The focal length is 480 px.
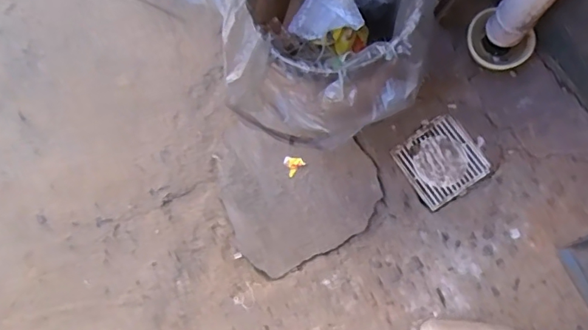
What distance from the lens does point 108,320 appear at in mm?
1129

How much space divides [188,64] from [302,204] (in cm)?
45.3

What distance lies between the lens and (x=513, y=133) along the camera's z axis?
3.634 feet

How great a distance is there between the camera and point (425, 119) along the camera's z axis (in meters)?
1.15

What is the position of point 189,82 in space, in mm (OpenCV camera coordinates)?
(-260, -204, 1200)

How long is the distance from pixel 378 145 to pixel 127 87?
0.63 meters

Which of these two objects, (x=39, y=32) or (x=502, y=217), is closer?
(x=502, y=217)

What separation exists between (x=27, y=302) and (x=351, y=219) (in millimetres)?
793

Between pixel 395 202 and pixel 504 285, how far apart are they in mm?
286

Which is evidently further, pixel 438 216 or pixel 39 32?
pixel 39 32

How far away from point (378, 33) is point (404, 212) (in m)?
0.40

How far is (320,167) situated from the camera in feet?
3.75

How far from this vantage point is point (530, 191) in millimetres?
1073

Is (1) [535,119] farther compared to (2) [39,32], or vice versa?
(2) [39,32]

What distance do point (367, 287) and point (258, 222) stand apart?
0.29 meters

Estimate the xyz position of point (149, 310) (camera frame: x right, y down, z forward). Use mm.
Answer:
(-337, 338, 1127)

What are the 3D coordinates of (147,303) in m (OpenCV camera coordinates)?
(-0.342, 0.322, 1.130)

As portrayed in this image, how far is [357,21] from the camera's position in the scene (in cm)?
87.0

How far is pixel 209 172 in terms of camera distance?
117.3 centimetres

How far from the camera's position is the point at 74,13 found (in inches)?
47.72

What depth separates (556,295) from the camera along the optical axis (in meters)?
1.01
